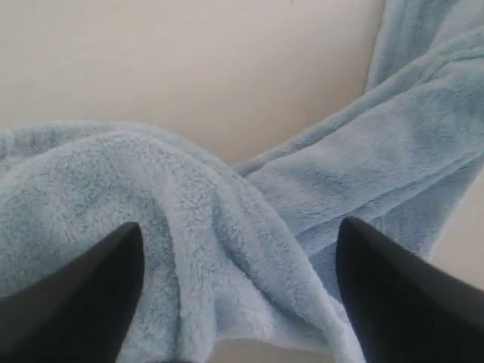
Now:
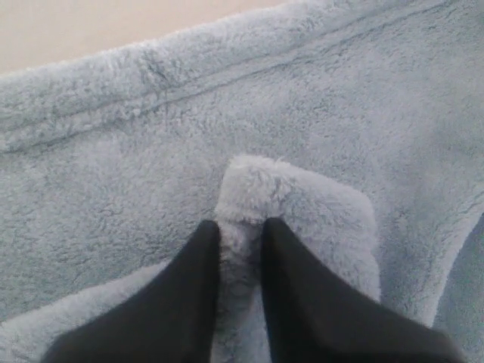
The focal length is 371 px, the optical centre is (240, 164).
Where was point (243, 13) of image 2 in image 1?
[247, 80]
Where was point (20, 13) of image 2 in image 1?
[130, 63]
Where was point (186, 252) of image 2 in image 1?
on the gripper
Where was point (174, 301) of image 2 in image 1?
on the gripper
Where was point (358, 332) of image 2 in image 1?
on the gripper
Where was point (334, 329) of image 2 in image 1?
on the gripper
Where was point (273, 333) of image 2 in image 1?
on the gripper
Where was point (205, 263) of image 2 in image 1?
on the gripper
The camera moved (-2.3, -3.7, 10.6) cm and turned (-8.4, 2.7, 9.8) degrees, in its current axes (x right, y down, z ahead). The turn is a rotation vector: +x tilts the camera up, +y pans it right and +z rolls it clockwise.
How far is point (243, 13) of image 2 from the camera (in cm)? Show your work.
Same point in image 1: (247, 80)
Lens distortion: small
Corrected for the turn = (247, 80) rotated by (8.4, -2.7, -9.8) degrees = (210, 22)
Disparity in x = 210 - 243 = -33 px
Pixels from centre = 210 - 240 = -30 px
Depth = (focal length * move right - pixels from centre * move ahead) / disparity = (371 * (-2.3) - (-30) * 10.6) / (-33) = (-853.3 - (-318)) / (-33) = -535.3 / (-33) = 16.2 cm
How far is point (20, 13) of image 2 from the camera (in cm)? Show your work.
Same point in image 1: (130, 63)
Lens distortion: small
Corrected for the turn = (130, 63) rotated by (8.4, -2.7, -9.8) degrees = (83, 23)
Disparity in x = 83 - 20 = 63 px
Pixels from centre = 83 - 240 = -157 px
Depth = (focal length * move right - pixels from centre * move ahead) / disparity = (371 * (-2.3) - (-157) * 10.6) / 63 = (-853.3 - (-1664.2)) / 63 = 810.9 / 63 = 12.9 cm
